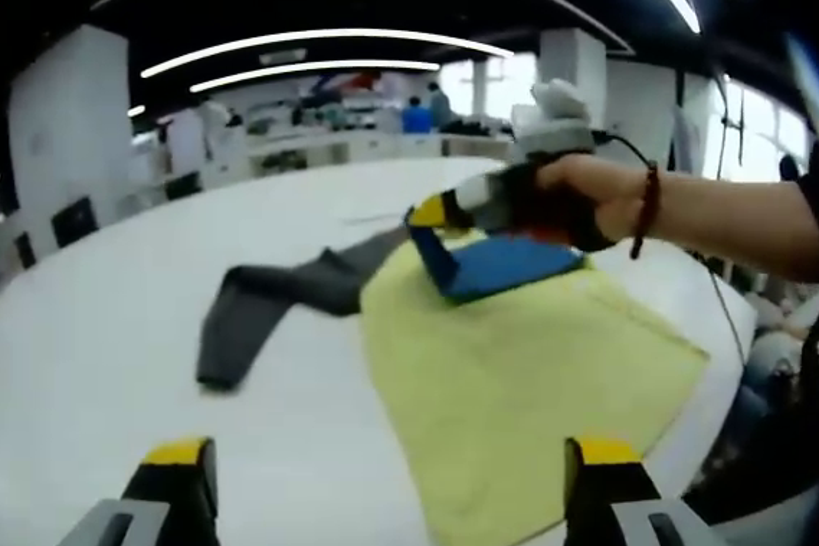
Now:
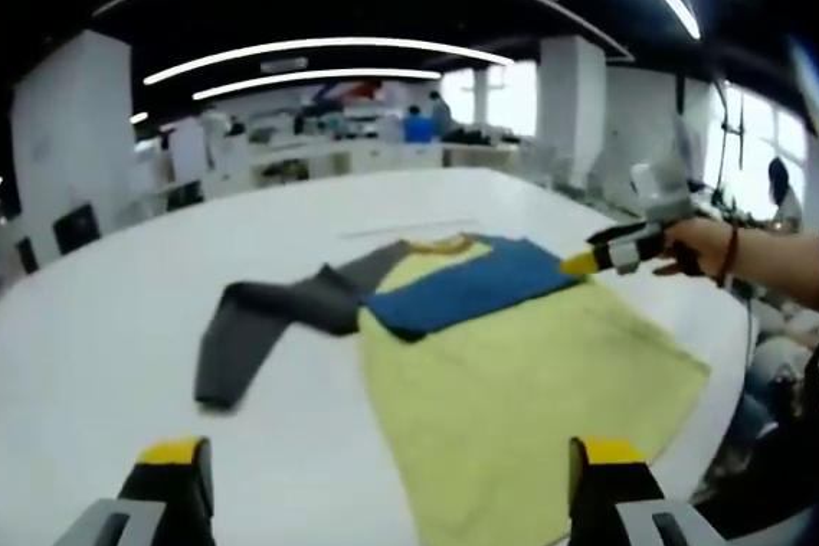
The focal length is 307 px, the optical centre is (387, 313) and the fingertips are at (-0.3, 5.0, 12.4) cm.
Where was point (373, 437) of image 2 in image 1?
[376, 416]
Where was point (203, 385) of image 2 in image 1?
[205, 367]
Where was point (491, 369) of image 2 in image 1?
[491, 350]
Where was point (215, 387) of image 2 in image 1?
[216, 369]
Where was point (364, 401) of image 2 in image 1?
[367, 381]
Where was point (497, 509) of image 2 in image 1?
[499, 490]
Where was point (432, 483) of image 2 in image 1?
[435, 462]
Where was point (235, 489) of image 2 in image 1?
[239, 468]
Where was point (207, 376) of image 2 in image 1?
[209, 358]
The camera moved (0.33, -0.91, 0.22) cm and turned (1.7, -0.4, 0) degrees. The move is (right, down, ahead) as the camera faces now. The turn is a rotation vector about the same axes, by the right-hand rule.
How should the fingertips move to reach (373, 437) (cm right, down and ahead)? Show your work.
Match in image 1: (376, 416)
Lens distortion: too large to triangulate
Depth by eye ≈ 20.9 cm
Right of the camera ≈ -1.0 cm
Down from the camera ≈ 9.0 cm
From the fingertips = (right, down, depth) - fingertips = (-1.0, 9.0, 20.9) - (-0.3, 5.0, 12.4) = (-0.7, 4.0, 8.5) cm
Between the fingers? no
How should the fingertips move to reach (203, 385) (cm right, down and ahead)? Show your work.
Match in image 1: (205, 367)
Lens distortion: too large to triangulate
Depth by eye ≈ 23.3 cm
Right of the camera ≈ -16.4 cm
Down from the camera ≈ 6.5 cm
From the fingertips = (right, down, depth) - fingertips = (-16.4, 6.5, 23.3) - (-0.3, 5.0, 12.4) = (-16.1, 1.5, 10.9) cm
Between the fingers? no
